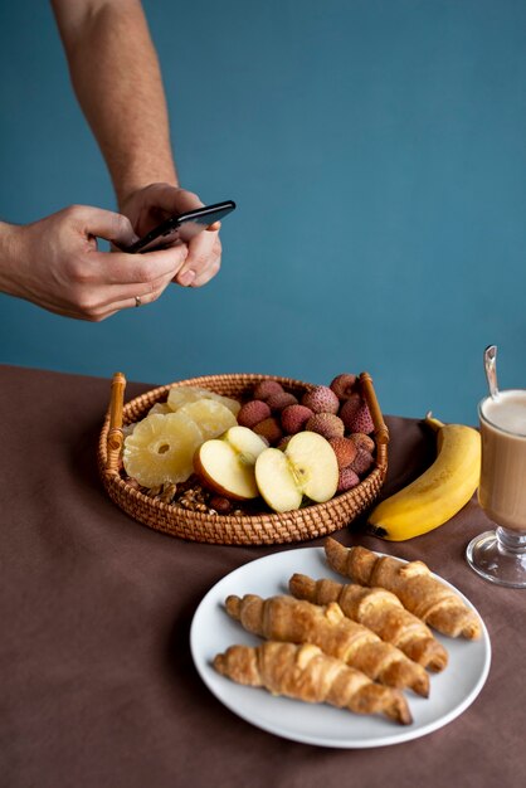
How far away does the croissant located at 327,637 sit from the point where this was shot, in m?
0.983 m
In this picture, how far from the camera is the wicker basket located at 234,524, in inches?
45.5 in
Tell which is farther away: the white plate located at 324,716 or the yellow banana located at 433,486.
The yellow banana
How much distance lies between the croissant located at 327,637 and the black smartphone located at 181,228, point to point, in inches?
20.0 in
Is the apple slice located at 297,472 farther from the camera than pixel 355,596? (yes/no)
Yes
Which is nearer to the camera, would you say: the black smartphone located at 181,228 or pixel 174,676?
Pixel 174,676
